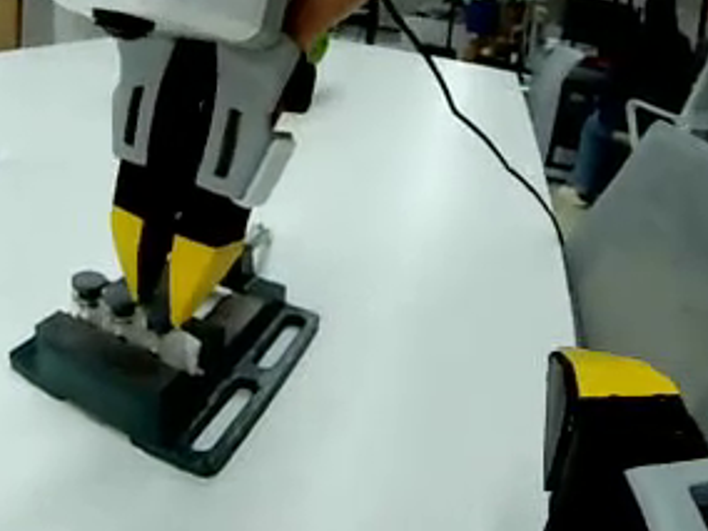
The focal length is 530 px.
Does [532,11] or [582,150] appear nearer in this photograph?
[582,150]

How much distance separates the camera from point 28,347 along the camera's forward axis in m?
0.261

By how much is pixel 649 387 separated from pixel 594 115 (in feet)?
9.477

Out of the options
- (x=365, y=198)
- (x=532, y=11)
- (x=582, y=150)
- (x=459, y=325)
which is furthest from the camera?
(x=532, y=11)

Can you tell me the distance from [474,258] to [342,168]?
0.770 ft

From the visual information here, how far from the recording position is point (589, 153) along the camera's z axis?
8.555ft

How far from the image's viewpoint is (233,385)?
0.284m

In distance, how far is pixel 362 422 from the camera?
0.286 metres

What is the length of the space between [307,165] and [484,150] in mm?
347

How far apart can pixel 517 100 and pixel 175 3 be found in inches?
51.50

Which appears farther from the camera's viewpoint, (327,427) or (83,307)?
(327,427)

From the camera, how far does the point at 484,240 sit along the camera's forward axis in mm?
524

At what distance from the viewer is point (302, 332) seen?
337 mm

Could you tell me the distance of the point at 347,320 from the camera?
1.215ft

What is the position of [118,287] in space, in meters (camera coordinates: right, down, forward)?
(-0.115, 0.015, 0.244)

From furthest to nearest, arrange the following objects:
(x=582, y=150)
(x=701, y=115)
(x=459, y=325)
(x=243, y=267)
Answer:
1. (x=582, y=150)
2. (x=701, y=115)
3. (x=459, y=325)
4. (x=243, y=267)

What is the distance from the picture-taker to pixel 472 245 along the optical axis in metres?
0.510

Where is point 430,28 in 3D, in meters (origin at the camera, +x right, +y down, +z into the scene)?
(0.812, -2.256, 4.762)

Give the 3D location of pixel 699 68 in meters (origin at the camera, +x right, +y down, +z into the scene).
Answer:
(1.751, -0.801, 2.063)

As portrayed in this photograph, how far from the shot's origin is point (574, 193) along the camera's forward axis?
2836 mm

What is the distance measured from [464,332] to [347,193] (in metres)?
0.254

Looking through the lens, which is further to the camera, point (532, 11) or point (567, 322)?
point (532, 11)

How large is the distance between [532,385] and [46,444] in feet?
0.942
